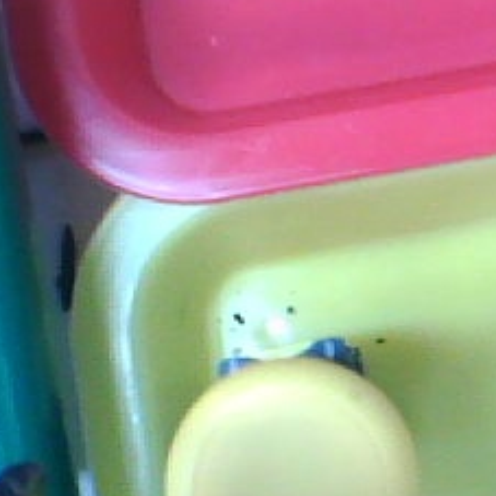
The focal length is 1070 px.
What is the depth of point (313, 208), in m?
0.217
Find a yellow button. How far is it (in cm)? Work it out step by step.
Pixel: (291, 459)
Edges: (167, 487), (416, 487)
Size in the image = 416 - 167 = 249 px
Real size ≈ 3.8 cm
Depth = focal length * real size / size in the image = 1070 * 3.8 / 249 = 16.3 cm
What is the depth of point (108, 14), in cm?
22.7
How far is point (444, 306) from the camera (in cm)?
23.9
